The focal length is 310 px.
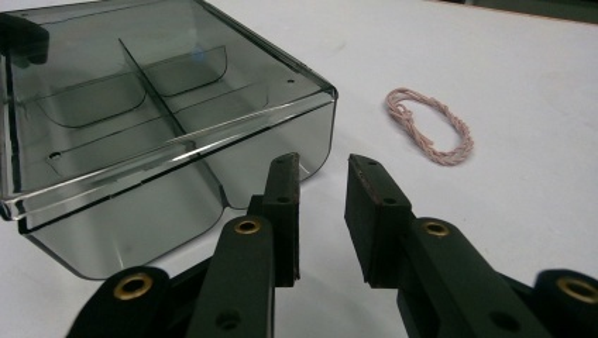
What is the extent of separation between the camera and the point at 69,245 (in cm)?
9.6

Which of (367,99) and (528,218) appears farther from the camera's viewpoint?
(367,99)

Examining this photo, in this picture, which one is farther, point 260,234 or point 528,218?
point 528,218

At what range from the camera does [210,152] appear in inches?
4.60

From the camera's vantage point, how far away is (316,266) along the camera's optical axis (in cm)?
12.7

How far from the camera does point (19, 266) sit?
0.128 meters

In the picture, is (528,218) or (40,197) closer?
(40,197)

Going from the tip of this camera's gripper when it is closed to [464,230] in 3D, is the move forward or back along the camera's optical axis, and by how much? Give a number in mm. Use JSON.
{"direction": "forward", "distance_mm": 28}

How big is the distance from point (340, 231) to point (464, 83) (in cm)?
16.9

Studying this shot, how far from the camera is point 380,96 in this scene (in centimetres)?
21.8

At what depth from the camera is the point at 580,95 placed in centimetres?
22.0

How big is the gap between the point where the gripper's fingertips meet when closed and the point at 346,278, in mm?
39

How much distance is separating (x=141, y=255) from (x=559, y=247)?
0.173 m

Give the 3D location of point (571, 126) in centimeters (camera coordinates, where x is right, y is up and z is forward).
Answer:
(17.6, 2.8, 19.5)

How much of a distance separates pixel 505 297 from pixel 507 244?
10.2 cm

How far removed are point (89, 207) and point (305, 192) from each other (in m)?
0.091

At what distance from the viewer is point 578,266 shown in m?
0.128

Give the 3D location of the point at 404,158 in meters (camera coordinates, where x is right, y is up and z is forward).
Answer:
(0.060, 0.007, 0.173)

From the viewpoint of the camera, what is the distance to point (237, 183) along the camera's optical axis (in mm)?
119

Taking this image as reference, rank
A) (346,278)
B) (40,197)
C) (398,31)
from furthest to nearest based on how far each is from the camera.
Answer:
(398,31), (346,278), (40,197)

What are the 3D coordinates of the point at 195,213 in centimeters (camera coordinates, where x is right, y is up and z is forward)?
(-4.2, -1.8, 12.4)

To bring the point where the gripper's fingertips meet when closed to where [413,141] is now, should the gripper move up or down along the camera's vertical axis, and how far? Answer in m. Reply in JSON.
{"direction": "up", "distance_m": 0.025}

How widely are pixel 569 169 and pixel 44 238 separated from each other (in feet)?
0.773

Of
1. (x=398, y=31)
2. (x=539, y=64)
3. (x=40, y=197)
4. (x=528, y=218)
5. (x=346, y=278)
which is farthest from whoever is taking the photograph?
(x=398, y=31)

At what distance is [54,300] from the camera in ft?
0.387

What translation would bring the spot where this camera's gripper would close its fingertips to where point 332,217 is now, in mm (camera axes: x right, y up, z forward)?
(7, -14, 32)

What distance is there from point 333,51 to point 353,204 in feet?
0.688
